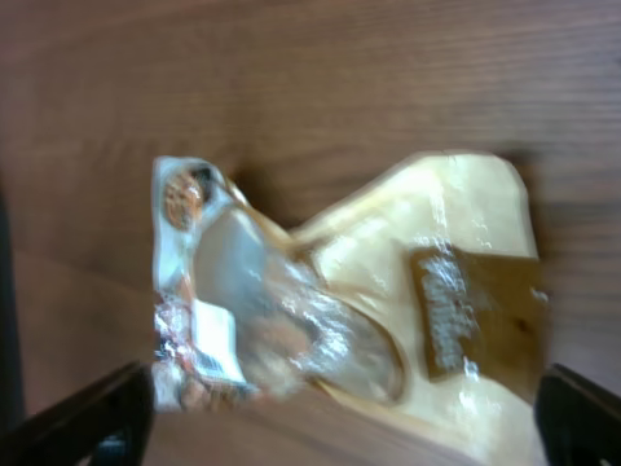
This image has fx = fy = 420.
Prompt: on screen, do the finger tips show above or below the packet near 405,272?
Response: below

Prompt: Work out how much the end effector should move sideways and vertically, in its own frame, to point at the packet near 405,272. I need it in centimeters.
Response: 2.8 cm to the right and 2.8 cm down

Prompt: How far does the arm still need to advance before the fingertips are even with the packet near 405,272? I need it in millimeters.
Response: approximately 98 mm

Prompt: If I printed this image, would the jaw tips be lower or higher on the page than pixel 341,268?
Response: lower

